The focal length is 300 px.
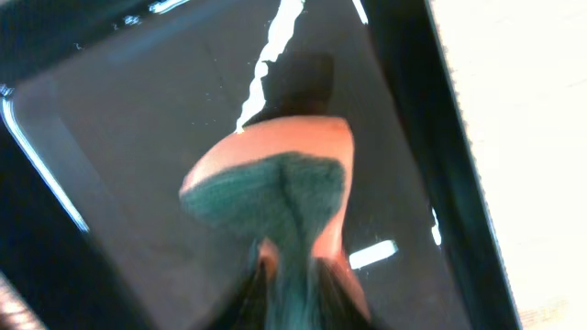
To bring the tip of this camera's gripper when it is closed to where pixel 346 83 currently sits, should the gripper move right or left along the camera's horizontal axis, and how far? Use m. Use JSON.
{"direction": "right", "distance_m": 0.025}

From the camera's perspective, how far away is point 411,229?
0.502ft

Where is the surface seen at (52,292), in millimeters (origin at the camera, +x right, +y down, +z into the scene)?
(-107, 58, 132)

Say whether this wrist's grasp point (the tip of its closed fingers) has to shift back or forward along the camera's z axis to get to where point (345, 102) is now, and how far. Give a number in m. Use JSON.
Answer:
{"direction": "forward", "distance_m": 0.041}

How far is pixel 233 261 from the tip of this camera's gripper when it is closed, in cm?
7.4

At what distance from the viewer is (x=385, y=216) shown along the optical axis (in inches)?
5.96

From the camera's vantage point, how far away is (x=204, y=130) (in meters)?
0.140

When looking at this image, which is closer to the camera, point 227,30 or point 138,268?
point 227,30

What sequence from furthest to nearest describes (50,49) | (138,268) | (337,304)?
(138,268)
(50,49)
(337,304)

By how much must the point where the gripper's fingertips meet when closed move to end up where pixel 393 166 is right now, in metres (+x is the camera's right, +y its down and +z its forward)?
(0.050, -0.034, 0.049)

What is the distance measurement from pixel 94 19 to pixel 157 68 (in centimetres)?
3.1

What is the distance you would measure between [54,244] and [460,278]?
0.678 feet

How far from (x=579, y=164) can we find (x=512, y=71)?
0.060m

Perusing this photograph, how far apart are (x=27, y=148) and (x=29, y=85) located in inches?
1.17

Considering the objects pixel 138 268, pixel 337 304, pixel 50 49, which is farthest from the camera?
pixel 138 268

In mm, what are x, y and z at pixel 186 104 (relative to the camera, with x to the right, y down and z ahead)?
(-48, -27, 137)

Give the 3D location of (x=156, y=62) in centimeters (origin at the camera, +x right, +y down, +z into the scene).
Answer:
(-6.0, -4.5, 13.2)

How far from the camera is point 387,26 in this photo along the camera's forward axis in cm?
12.2

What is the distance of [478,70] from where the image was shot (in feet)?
0.439

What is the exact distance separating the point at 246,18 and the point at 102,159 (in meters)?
0.096

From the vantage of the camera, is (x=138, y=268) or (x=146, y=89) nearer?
(x=146, y=89)

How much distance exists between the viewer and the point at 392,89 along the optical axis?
0.133 m

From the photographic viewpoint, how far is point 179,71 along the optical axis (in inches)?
5.23

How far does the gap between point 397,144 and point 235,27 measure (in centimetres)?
9.0

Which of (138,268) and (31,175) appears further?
(138,268)

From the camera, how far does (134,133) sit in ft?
0.461

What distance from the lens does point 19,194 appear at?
0.439 feet
